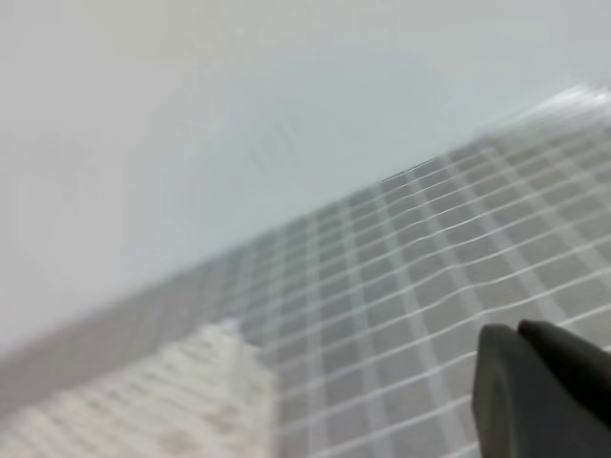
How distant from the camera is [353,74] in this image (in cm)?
68.3

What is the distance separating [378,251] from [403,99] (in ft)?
0.727

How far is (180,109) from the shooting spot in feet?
2.334

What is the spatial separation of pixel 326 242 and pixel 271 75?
21.1 centimetres

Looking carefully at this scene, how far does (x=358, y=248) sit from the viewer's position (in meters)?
0.598

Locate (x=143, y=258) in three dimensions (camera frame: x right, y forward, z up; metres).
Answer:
(-0.217, 0.836, -0.018)

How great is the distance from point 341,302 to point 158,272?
37.4cm

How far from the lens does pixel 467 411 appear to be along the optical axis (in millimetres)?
352

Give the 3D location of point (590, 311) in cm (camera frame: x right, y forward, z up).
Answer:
(19.0, 37.8, -4.3)

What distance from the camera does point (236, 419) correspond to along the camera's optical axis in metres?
0.396

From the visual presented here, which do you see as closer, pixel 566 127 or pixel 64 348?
pixel 566 127

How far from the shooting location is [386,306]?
0.485 metres

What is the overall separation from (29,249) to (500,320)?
0.696m

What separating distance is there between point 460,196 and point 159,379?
352 millimetres

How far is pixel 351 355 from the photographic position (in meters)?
0.450

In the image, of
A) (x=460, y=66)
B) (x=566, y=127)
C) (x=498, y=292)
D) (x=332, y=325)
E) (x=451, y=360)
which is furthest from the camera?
(x=460, y=66)

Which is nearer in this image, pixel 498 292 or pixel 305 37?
pixel 498 292

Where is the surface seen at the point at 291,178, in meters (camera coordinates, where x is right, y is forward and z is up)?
(-0.004, 0.744, 0.085)

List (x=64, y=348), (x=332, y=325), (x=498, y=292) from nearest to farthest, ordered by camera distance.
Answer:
(x=498, y=292)
(x=332, y=325)
(x=64, y=348)

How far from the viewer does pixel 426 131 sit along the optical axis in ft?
2.327

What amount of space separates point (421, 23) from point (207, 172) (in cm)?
31.2

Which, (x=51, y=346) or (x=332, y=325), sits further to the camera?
(x=51, y=346)

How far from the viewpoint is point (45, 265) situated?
866mm
